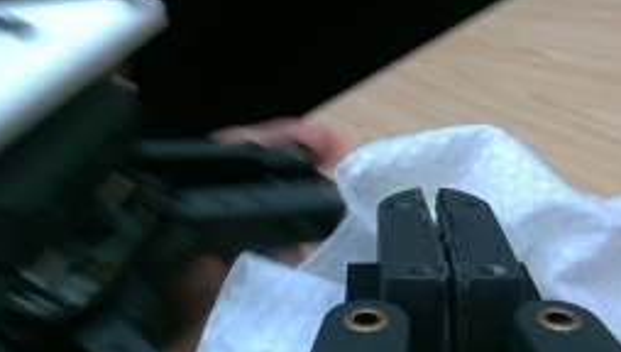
Of the spot at (x=492, y=15) and the spot at (x=455, y=277), the one with the larger depth is the spot at (x=492, y=15).
Measured from the camera, the closer of the spot at (x=385, y=238) and the spot at (x=111, y=59) is the spot at (x=385, y=238).
From the lens, the spot at (x=165, y=91) is about 88.7 centimeters away.
Measured in 3D, the distance from the spot at (x=165, y=91) to the spot at (x=96, y=55) is 79.6 centimeters.
